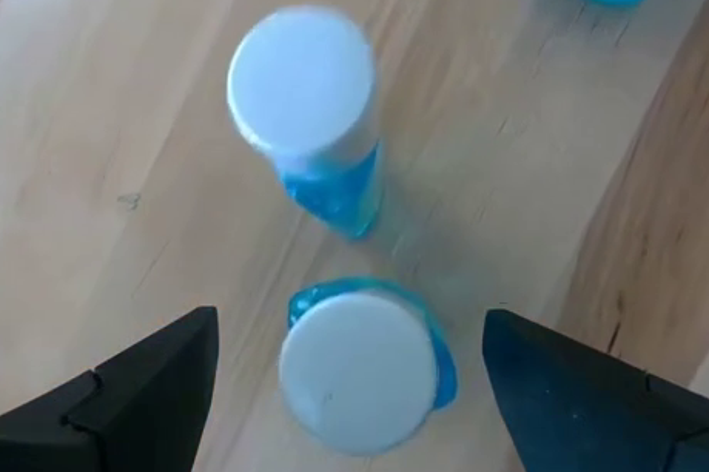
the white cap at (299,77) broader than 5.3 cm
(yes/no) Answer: No.
